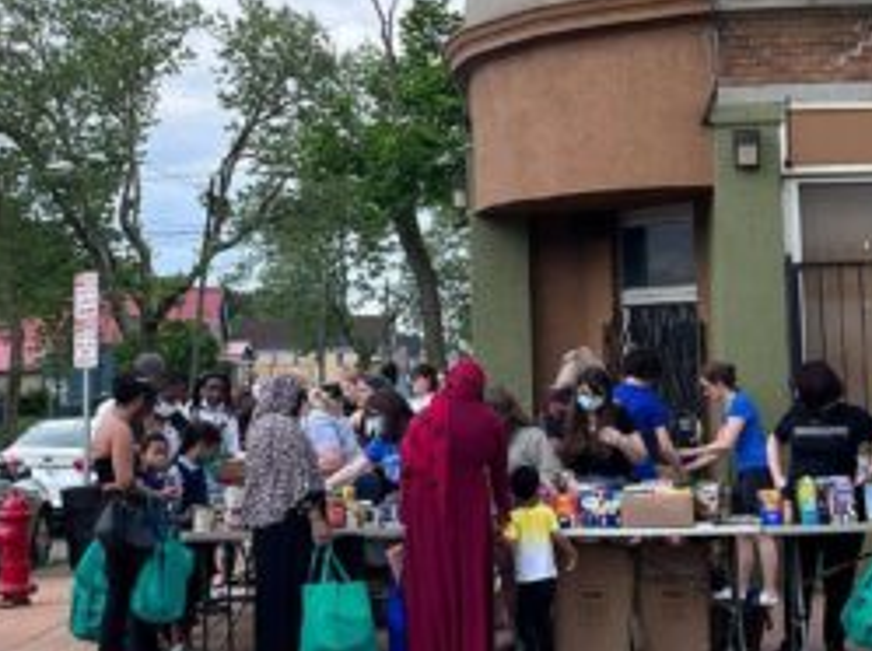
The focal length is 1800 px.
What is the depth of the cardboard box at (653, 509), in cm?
1011.7
